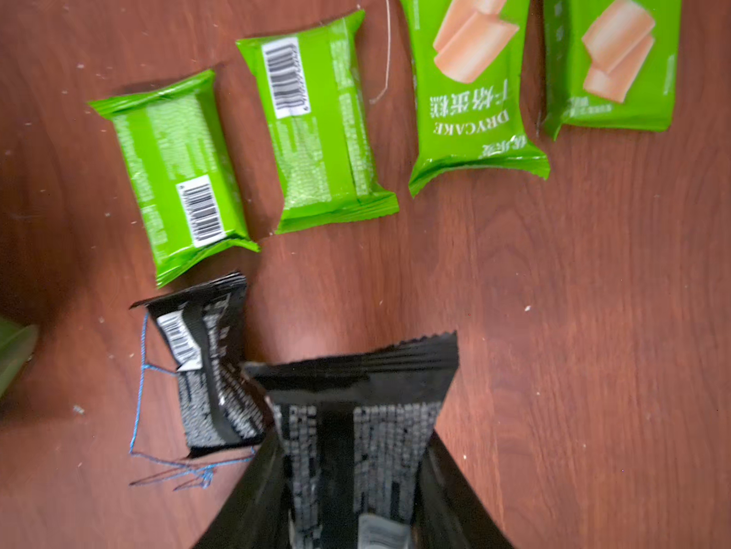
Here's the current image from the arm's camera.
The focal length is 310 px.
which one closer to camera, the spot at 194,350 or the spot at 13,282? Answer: spot at 194,350
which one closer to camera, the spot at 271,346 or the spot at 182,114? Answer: spot at 182,114
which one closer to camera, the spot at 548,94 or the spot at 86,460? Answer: spot at 548,94
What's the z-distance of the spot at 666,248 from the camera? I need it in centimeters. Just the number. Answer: 13.8
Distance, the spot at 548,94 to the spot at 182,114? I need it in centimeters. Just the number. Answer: 14.7
